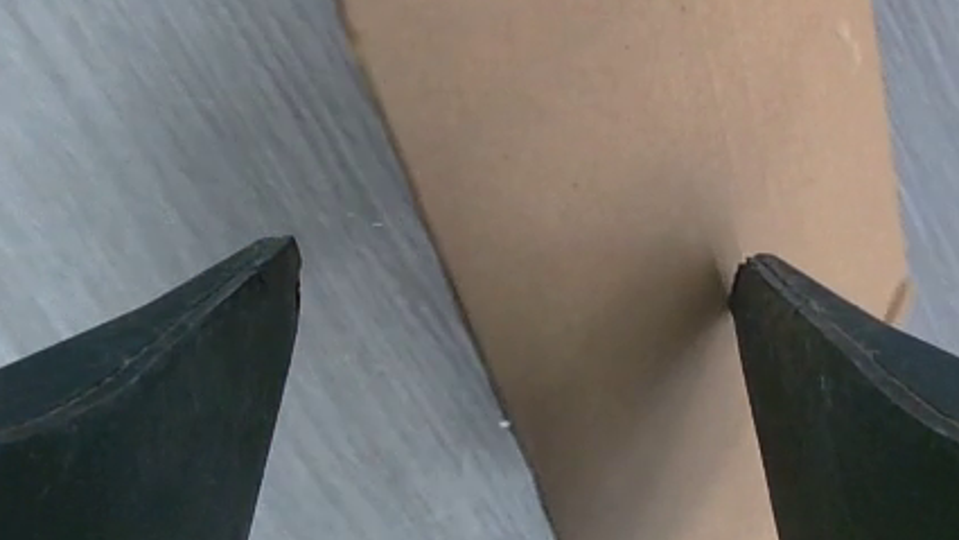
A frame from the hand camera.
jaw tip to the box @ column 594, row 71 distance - 0.040 m.
